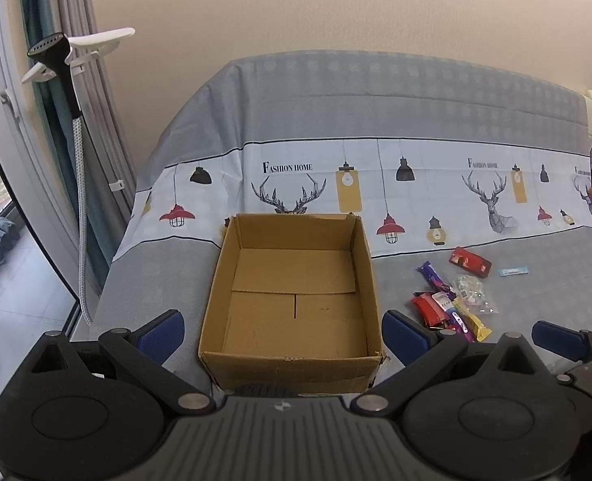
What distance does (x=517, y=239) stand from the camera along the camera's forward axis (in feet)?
2.474

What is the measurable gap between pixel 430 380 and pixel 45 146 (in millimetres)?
1152

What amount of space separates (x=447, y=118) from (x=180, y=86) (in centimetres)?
88.3

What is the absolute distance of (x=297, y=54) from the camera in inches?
29.82

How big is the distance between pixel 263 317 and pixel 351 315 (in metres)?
0.176

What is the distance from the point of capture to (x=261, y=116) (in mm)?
767

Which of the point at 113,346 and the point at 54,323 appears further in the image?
the point at 54,323

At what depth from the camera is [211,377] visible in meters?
0.465

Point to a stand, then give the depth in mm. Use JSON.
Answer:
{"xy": [70, 89], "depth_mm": 564}

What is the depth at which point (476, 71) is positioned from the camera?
0.746m

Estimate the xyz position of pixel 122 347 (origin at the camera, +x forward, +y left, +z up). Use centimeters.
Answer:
(7.9, 5.4, -3.4)

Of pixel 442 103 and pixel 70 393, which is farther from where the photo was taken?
pixel 442 103

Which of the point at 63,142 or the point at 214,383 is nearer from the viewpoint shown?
the point at 214,383

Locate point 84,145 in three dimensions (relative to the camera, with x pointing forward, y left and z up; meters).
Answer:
(0.724, 0.640, 0.289)

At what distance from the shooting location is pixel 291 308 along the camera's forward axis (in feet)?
2.001

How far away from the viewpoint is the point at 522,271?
662 millimetres

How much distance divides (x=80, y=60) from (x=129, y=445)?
88.9 cm

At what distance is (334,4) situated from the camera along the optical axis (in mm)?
724
